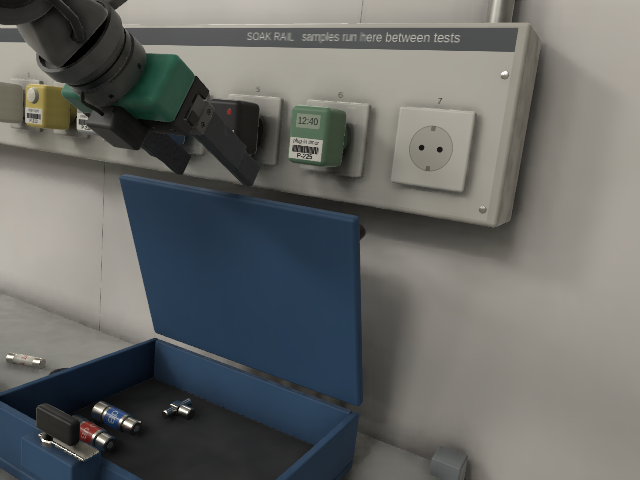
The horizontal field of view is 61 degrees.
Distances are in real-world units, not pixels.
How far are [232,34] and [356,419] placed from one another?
44.5cm

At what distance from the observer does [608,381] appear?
0.526 meters

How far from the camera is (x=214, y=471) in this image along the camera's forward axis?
1.741ft

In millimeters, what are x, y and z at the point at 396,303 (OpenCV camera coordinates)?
(89, 74, 627)

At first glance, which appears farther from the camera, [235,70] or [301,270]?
[235,70]

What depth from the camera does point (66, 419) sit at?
430 millimetres

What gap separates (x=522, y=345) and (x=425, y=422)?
149mm

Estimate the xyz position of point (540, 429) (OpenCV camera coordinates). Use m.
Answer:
(0.230, 0.198, 0.563)

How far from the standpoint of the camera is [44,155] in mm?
916

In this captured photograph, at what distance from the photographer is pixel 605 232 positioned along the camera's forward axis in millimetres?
513

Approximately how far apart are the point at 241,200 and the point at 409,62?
0.686 feet

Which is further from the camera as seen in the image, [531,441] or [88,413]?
[88,413]

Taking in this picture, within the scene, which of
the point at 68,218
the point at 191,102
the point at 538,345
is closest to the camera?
the point at 191,102

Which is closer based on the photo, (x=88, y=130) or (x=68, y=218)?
(x=88, y=130)

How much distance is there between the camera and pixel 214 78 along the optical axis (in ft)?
2.077

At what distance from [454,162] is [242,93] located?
26.1 cm

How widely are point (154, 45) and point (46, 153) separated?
0.364m

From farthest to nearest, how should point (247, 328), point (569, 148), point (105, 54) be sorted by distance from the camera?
point (247, 328)
point (569, 148)
point (105, 54)

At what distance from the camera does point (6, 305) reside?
0.941m

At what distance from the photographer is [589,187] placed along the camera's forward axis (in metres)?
0.515

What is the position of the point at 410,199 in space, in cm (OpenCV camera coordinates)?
(8.9, -4.0, 53.1)

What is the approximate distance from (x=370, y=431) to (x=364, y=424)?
0.011 m

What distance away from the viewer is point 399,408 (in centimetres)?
64.1
